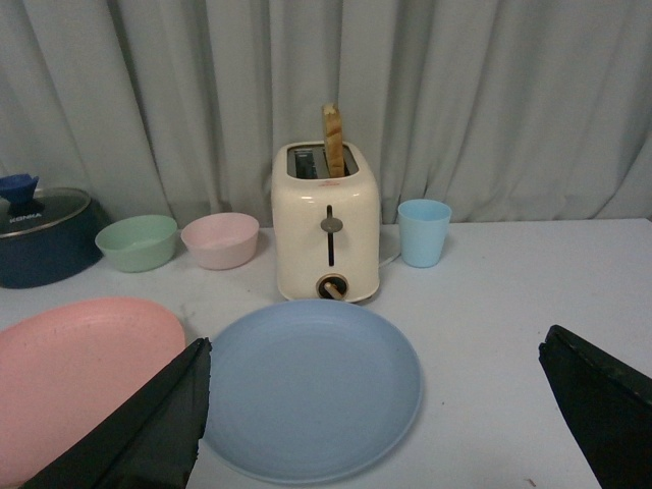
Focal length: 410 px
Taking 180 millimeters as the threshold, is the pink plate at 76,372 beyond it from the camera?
Yep.
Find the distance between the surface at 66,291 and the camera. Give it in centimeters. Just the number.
57.2
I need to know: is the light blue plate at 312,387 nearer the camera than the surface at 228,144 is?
Yep.
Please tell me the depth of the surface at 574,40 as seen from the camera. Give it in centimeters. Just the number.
54.7
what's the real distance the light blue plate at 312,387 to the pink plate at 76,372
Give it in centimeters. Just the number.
25.6
